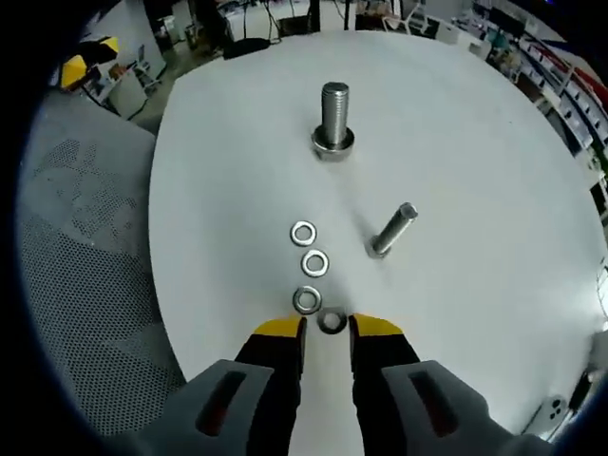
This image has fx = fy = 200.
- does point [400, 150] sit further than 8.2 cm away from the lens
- Yes.
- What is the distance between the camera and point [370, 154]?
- 17 cm.
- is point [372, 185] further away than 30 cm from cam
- No.
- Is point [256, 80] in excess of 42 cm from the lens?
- No.
